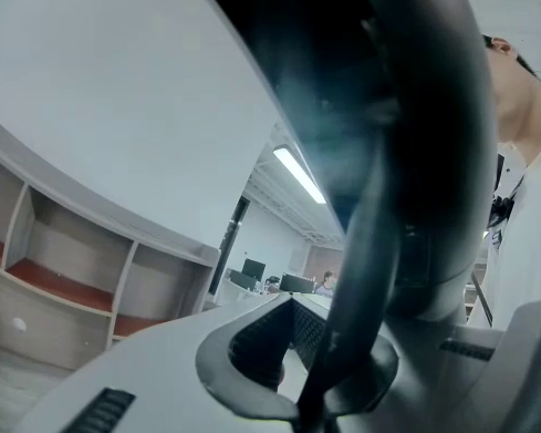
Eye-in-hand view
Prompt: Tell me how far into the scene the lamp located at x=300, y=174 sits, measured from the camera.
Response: about 1.93 m

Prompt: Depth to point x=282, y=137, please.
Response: about 2.04 m

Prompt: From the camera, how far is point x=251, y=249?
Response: about 3.95 m

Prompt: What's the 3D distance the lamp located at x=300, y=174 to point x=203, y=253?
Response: about 1.59 m

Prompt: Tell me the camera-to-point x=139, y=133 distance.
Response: about 0.46 m

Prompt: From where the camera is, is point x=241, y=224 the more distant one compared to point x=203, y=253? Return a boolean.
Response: true

